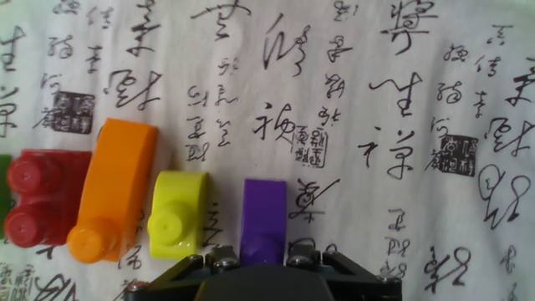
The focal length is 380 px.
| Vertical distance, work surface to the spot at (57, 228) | 4.3 centimeters |
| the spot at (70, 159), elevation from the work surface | 3.2 centimeters |
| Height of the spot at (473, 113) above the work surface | 0.0 centimeters |
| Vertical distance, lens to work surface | 29.1 centimeters |
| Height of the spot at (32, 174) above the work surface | 5.5 centimeters |
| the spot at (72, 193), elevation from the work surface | 2.8 centimeters |
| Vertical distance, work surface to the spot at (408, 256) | 0.0 centimeters |
